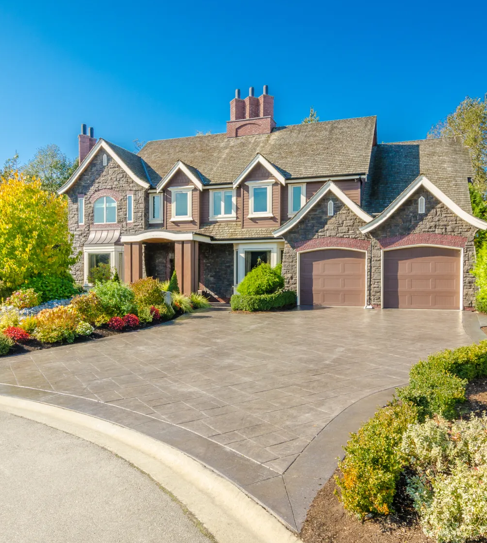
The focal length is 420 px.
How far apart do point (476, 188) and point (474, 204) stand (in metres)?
3.05

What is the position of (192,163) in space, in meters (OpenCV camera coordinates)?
(-2.94, -6.31, 24.27)

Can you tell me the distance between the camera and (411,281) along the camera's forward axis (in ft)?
56.4

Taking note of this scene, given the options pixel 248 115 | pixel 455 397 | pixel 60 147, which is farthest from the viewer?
pixel 60 147

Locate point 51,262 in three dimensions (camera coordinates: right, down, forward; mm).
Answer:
(-6894, -308, 15017)

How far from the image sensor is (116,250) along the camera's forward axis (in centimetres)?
2301

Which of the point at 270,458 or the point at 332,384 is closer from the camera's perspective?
the point at 270,458

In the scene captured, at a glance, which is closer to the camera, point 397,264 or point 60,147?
point 397,264

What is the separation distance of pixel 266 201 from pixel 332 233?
465cm

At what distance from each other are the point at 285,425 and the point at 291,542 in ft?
6.80

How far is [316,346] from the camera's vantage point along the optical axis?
979cm

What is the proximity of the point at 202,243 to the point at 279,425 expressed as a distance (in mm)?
17530

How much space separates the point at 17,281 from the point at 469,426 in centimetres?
1443

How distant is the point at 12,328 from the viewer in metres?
10.5

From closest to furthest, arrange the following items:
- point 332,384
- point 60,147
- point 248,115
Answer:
1. point 332,384
2. point 248,115
3. point 60,147

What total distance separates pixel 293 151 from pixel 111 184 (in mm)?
10490

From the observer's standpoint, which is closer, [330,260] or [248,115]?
[330,260]

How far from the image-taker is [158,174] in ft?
79.3

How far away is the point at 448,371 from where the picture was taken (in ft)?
19.0

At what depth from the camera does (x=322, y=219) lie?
60.1 feet

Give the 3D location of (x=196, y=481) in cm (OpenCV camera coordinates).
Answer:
(-44, 194, 385)

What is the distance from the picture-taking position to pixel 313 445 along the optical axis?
437 centimetres

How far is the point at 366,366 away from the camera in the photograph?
25.7 feet
